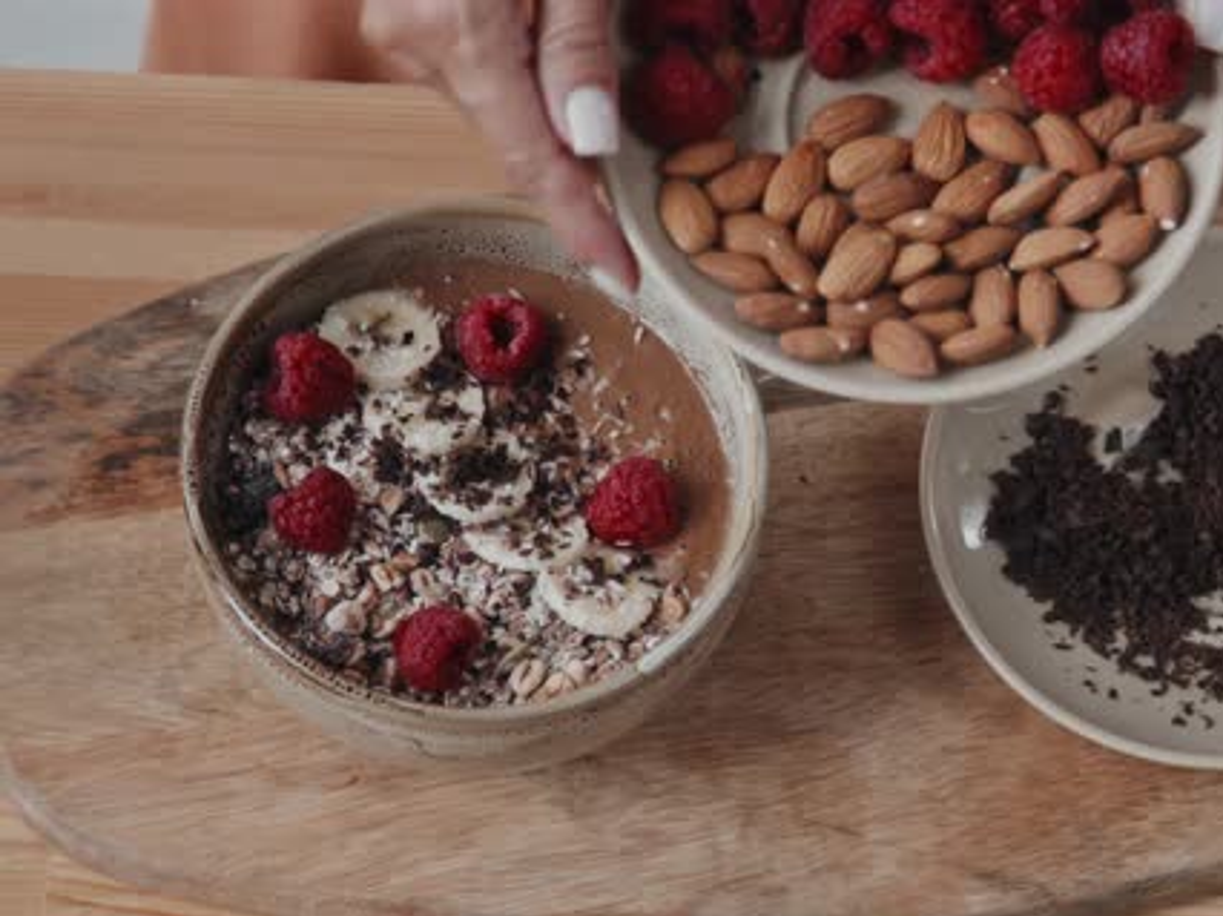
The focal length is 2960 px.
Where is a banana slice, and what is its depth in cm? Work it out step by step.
Position in the image: (383, 334)
Edges: (322, 320), (440, 351)
Apparent size = √((440 − 322)² + (351 − 320)²) = 122 px
True size ≈ 3.2 cm
Distance from the camera = focal length × true size ÷ apparent size = 2960 × 3.2 ÷ 122 = 77.6 cm
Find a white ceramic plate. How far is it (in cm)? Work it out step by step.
Position in the image: (917, 101)
Edges: (630, 234), (1210, 222)
Apparent size = √((1210 − 630)² + (234 − 222)²) = 580 px
True size ≈ 14.0 cm
Distance from the camera = focal length × true size ÷ apparent size = 2960 × 14.0 ÷ 580 = 71.4 cm
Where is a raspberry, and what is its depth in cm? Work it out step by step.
Position in the image: (676, 99)
Edges: (627, 93), (733, 107)
Apparent size = √((733 − 627)² + (107 − 93)²) = 107 px
True size ≈ 2.6 cm
Distance from the camera = focal length × true size ÷ apparent size = 2960 × 2.6 ÷ 107 = 71.9 cm
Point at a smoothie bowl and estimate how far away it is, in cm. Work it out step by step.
Position in the image: (466, 489)
Edges: (208, 357), (730, 621)
Apparent size = √((730 − 208)² + (621 − 357)²) = 585 px
True size ≈ 14.8 cm
Distance from the camera = focal length × true size ÷ apparent size = 2960 × 14.8 ÷ 585 = 74.9 cm
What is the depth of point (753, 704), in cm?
78.1
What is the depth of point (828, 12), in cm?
72.3
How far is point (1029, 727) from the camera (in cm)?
78.4
